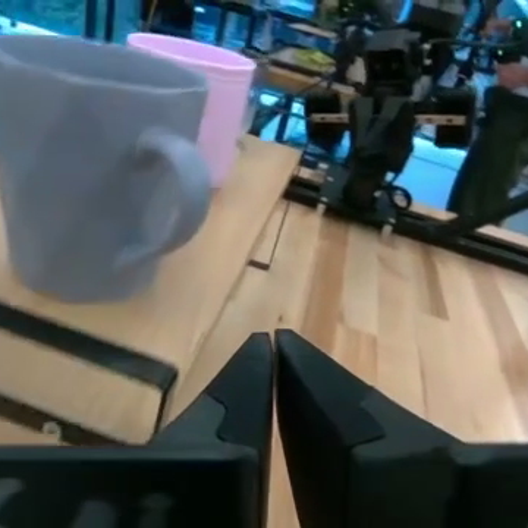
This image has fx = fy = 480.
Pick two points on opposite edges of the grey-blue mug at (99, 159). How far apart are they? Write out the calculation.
True span ≈ 12.3 cm
Opposite edges: (96, 43), (103, 301)
Apparent span = sqrt((103 - 96)^2 + (301 - 43)^2) = 258 px
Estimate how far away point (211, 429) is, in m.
0.062
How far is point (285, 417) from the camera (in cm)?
9.1
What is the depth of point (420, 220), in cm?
77.6
